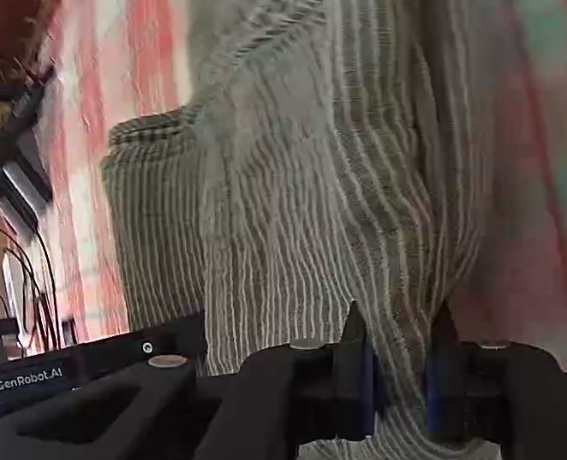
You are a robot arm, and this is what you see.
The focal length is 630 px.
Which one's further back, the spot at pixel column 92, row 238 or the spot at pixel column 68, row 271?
the spot at pixel column 68, row 271
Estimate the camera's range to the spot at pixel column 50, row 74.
approx. 0.85 meters
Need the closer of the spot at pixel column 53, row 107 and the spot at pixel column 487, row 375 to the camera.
the spot at pixel column 487, row 375
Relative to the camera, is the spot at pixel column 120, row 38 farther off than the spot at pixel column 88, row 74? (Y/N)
N
